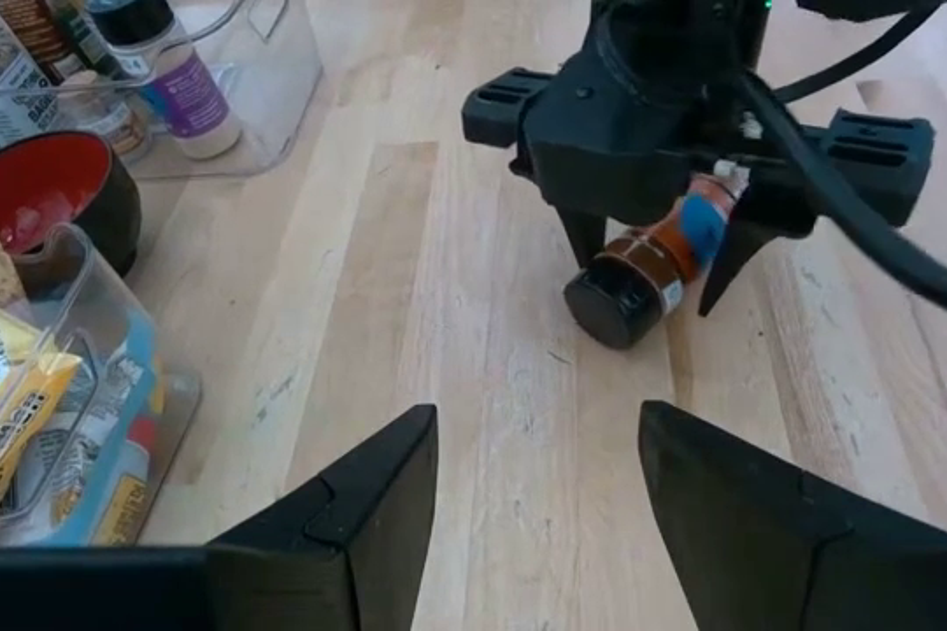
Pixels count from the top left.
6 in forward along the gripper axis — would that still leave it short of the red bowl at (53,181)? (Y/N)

Y

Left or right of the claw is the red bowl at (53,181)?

left

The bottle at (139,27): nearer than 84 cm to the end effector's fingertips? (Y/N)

Y

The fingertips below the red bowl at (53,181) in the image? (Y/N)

Y

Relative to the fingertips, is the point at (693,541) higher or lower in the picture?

lower

